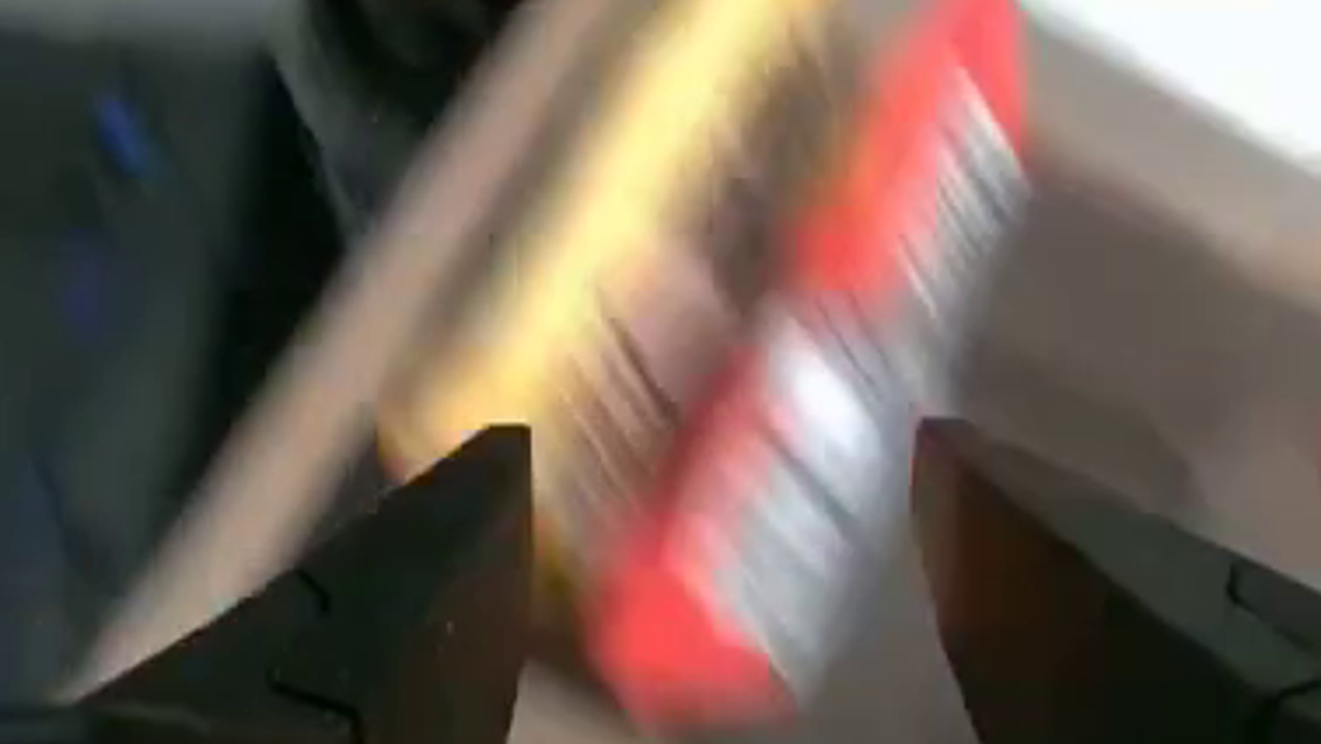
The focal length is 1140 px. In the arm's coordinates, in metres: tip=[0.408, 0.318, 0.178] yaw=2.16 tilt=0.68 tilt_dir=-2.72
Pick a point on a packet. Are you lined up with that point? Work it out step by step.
Packet: at (829, 319)
Spot straight below the gripper: (644, 503)
Offset right in the image ≈ 0.027 m
Offset up in the image ≈ 0.026 m
Image right, in the arm's axes = (cos(yaw), sin(yaw)) = (cos(2.16), sin(2.16)) = (-0.556, 0.831)
Image up, in the arm's axes = (-sin(yaw), cos(yaw)) = (-0.831, -0.556)
Move = offset right * image right + offset up * image up = 0.027 * (-0.556, 0.831) + 0.026 * (-0.831, -0.556) = (-0.037, 0.008) m
Target = tip + move = (0.408, 0.318) + (-0.037, 0.008) = (0.371, 0.326) m
Length of the move = sqrt((-0.037)^2 + 0.008^2) = 0.038 m
Lined up (within 0.02 m)? 0.038 >= 0.02, so no
